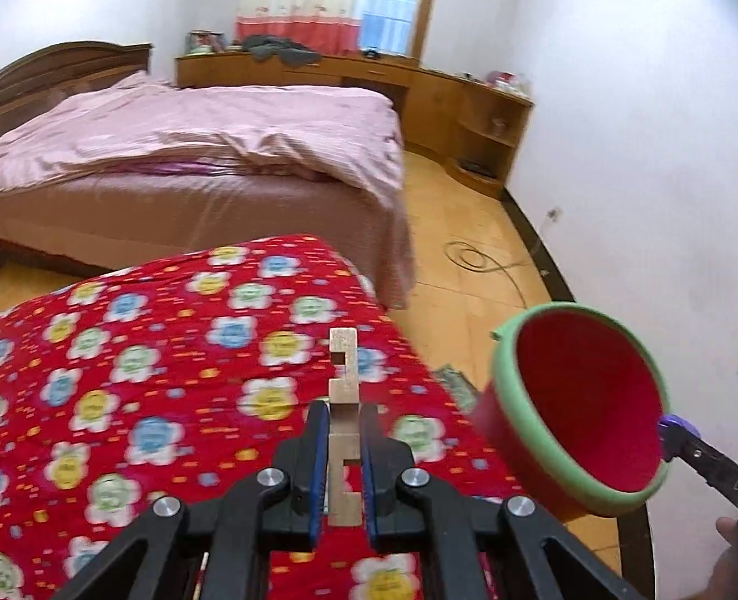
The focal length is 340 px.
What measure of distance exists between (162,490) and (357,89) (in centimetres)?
236.9

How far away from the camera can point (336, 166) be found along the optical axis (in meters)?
0.75

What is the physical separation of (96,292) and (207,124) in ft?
3.33

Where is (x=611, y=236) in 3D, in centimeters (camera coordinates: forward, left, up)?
(109.7, -96.9, 27.1)

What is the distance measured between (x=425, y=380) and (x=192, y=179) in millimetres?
825

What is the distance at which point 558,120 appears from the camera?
1559mm

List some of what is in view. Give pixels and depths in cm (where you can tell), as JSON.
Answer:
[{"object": "notched wooden strip", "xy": [342, 396], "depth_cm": 11.5}, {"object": "white wall", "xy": [657, 152]}, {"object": "pink bed", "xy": [197, 146], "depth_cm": 77.5}, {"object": "tiled floor", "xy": [469, 224], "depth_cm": 191.6}, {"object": "red flowered quilt", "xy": [130, 402], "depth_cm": 19.4}]

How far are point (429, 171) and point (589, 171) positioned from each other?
1460 millimetres

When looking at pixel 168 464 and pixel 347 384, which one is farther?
pixel 168 464

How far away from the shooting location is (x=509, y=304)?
1366mm

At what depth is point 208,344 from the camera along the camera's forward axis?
25.0 cm

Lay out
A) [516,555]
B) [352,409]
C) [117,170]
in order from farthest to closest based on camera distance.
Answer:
1. [117,170]
2. [352,409]
3. [516,555]

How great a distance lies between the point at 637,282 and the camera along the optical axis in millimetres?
921

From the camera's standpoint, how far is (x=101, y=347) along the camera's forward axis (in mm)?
222

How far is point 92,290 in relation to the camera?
0.26 m

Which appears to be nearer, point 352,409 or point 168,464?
point 352,409

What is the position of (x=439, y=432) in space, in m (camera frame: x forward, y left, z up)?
(0.223, -0.051, -0.092)

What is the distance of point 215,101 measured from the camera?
143.0cm
